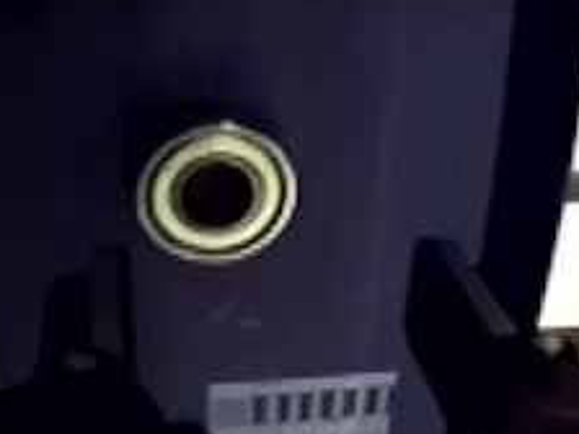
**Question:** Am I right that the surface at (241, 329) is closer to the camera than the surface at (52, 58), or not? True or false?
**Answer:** false

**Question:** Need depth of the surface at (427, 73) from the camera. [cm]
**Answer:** The picture puts the surface at (427, 73) at a depth of 21.7 cm.

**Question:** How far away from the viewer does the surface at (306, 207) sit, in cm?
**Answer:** The estimated depth of the surface at (306, 207) from the camera is 23.0 cm.

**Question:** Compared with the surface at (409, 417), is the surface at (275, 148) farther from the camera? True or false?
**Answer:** false

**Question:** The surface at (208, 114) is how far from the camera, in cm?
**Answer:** The z-distance from the camera to the surface at (208, 114) is 21.3 cm.

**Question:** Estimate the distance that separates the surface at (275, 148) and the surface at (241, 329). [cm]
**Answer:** The distance from the surface at (275, 148) to the surface at (241, 329) is 5.7 cm.

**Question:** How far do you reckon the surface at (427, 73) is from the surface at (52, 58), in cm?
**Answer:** The distance separating the surface at (427, 73) and the surface at (52, 58) is roughly 8.2 cm.

